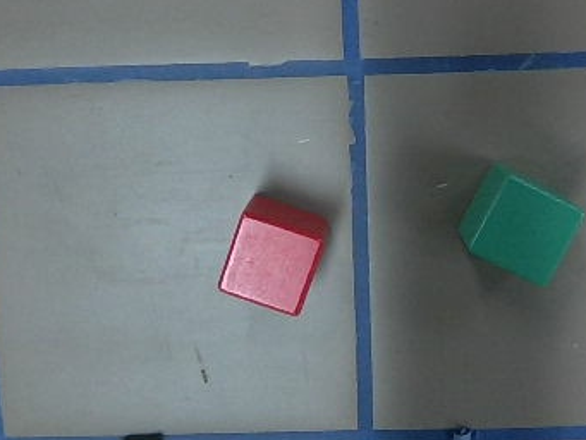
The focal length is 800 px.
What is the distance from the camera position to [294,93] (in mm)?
476

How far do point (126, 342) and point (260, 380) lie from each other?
8.8 cm

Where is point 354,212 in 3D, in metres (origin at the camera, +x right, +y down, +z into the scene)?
(0.038, -0.005, 0.491)

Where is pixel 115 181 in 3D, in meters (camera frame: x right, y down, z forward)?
(-0.108, -0.024, 0.497)

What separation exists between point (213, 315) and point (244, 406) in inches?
2.51

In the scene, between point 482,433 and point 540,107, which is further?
point 482,433

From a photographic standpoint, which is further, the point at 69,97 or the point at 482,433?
the point at 482,433

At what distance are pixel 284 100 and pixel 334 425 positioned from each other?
0.212 meters

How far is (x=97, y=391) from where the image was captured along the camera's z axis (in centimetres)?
52.9

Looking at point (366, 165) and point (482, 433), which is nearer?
point (366, 165)

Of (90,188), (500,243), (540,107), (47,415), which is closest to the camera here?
(500,243)

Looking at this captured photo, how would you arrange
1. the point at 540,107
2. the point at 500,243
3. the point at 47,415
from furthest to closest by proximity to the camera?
the point at 47,415
the point at 540,107
the point at 500,243

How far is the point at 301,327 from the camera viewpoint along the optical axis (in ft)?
1.675

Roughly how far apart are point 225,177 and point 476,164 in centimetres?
15.4

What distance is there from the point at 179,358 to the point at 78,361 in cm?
6.5

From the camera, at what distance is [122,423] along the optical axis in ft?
1.751

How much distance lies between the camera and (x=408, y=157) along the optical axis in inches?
18.91

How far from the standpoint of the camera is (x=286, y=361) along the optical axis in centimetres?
51.7

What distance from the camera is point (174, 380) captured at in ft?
1.721

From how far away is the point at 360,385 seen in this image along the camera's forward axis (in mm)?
517

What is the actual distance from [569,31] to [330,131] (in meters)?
0.154

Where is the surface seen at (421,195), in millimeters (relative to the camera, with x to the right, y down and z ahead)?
(79, -15, 485)

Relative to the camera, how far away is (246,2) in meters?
0.466
